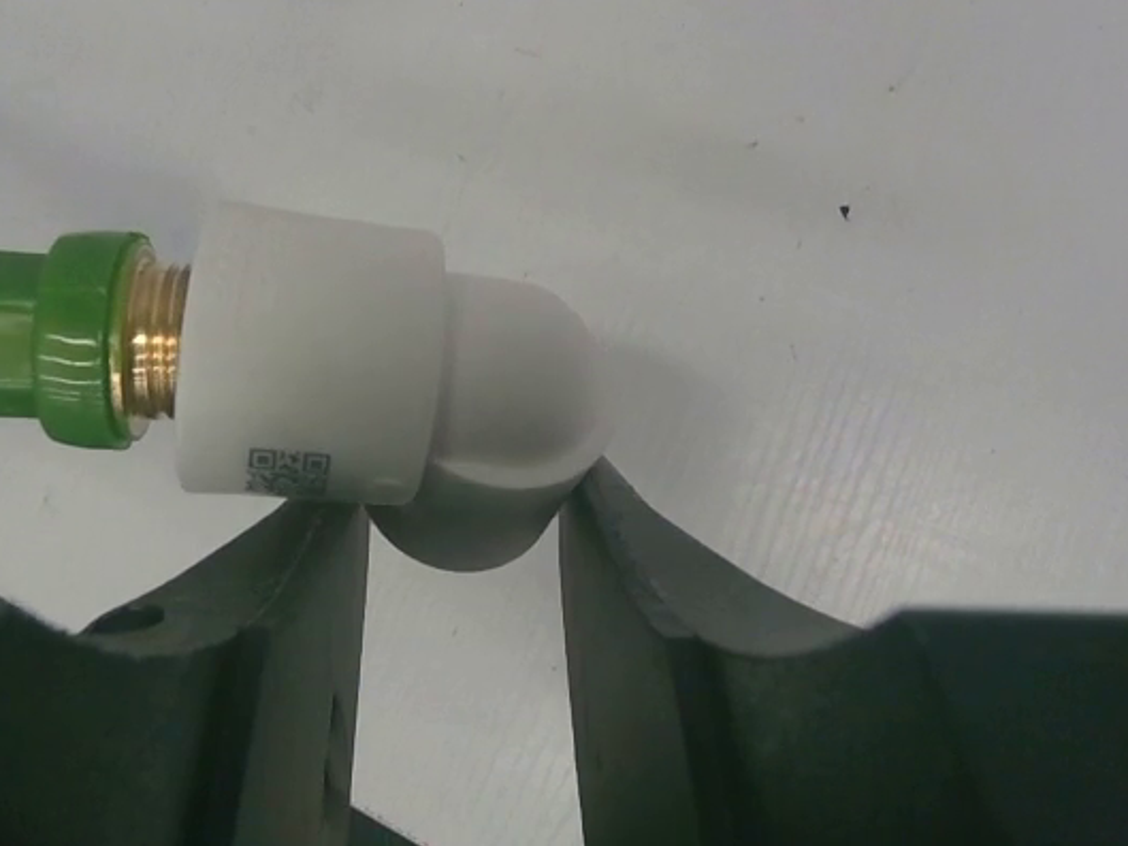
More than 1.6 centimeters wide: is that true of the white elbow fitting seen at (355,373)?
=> Yes
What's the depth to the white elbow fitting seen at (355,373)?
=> Around 10.3 centimeters
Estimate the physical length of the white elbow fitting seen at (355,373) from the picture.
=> Around 5.9 centimeters
